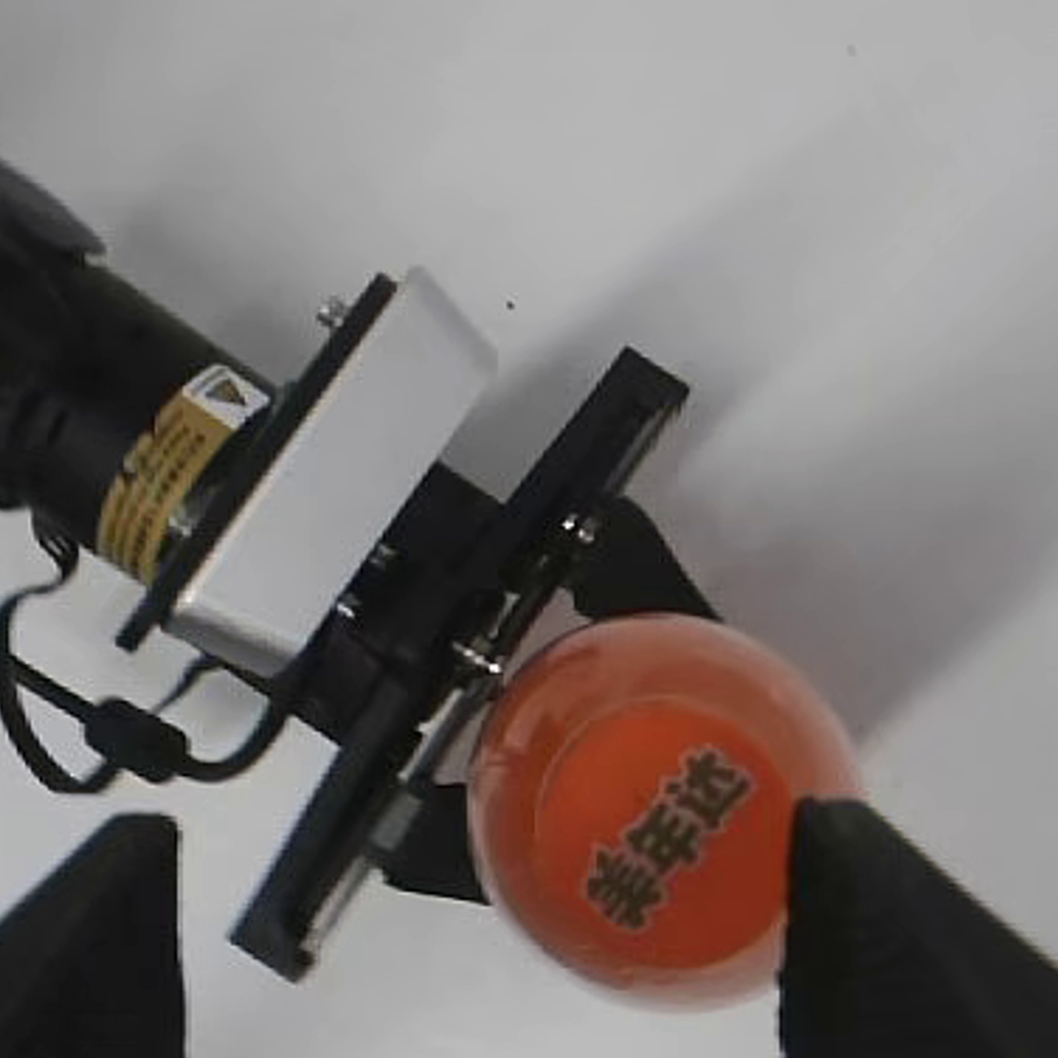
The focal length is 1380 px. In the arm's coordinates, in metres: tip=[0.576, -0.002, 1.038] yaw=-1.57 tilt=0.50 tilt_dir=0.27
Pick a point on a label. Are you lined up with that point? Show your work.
Label: pixel (220, 400)
Where the gripper would land: (530, 864)
Offset right in the image ≈ -0.079 m
Offset up in the image ≈ 0.083 m
Image right, in the arm's axes = (cos(yaw), sin(yaw)) = (cos(-1.57), sin(-1.57)) = (0.001, -1.000)
Image up, in the arm's axes = (-sin(yaw), cos(yaw)) = (1.000, 0.001)
Move = offset right × image right + offset up × image up = -0.079 × (0.001, -1.000) + 0.083 × (1.000, 0.001) = (0.083, 0.079) m
New position = tip + move = (0.576, -0.002) + (0.083, 0.079) = (0.659, 0.077) m
Distance to move = √(0.083² + 0.079²) = 0.115 m
Lined up (within 0.02 m)? 0.115 ≥ 0.02, so no
